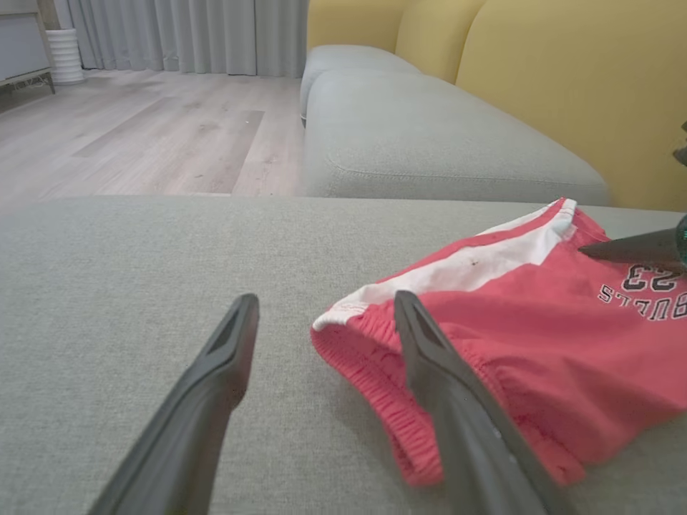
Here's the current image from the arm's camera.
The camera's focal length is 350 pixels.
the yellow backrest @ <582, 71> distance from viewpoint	81.9 centimeters
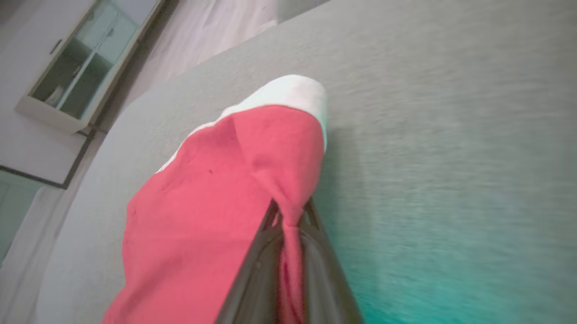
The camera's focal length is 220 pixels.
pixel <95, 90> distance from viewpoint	165.7 centimeters
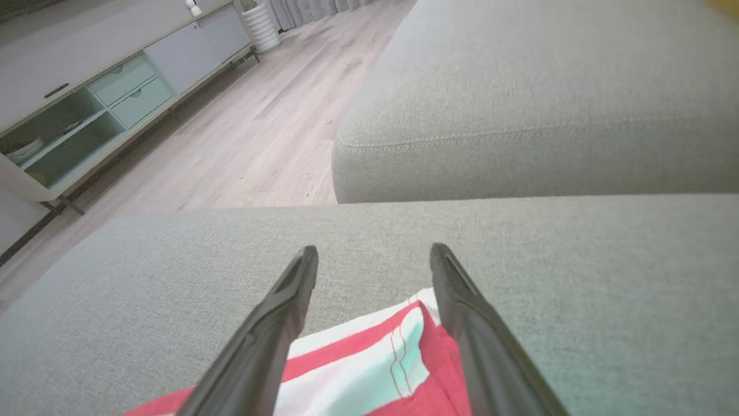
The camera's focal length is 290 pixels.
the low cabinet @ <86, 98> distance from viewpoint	153.6 centimeters
